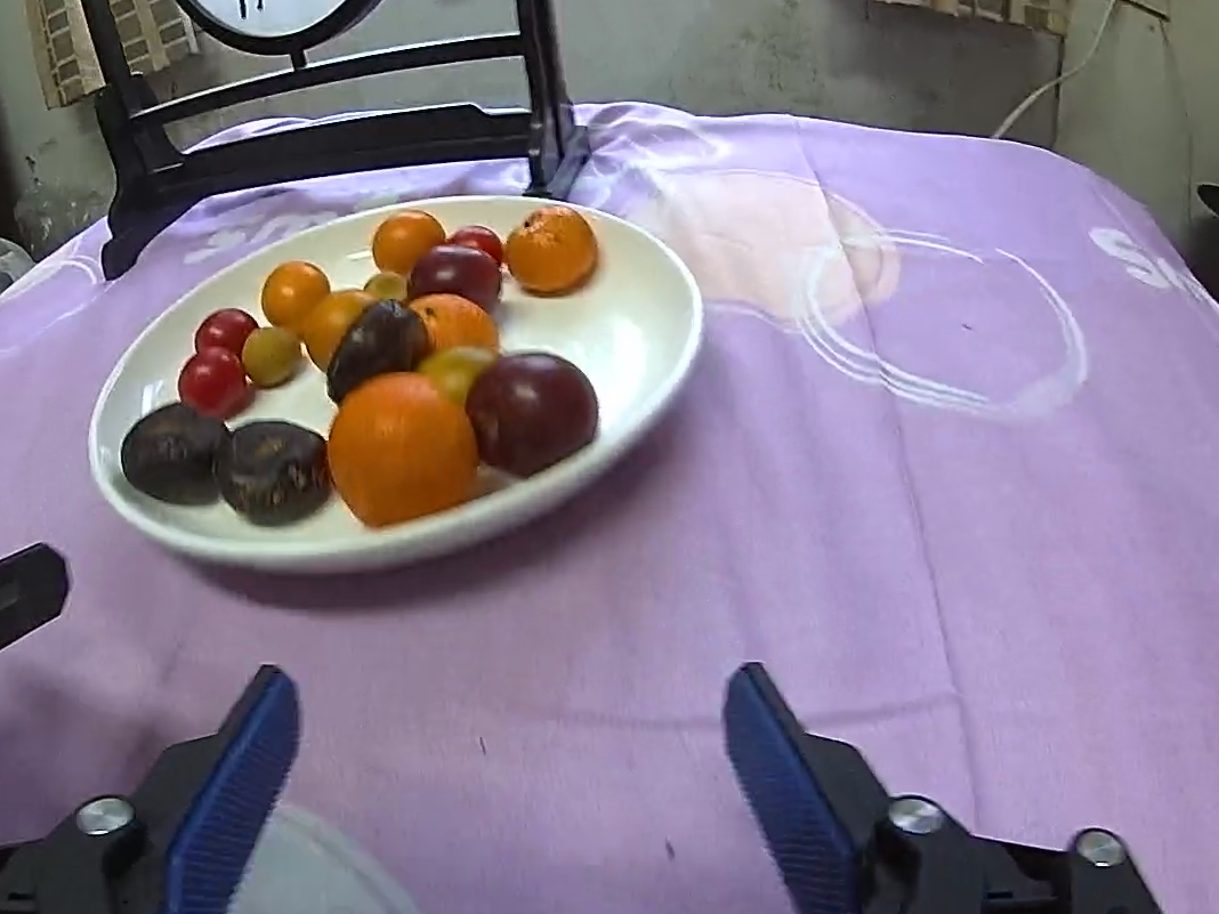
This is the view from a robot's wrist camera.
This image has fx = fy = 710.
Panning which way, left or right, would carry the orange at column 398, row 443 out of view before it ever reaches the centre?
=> right
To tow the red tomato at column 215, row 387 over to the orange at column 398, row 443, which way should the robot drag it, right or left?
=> right
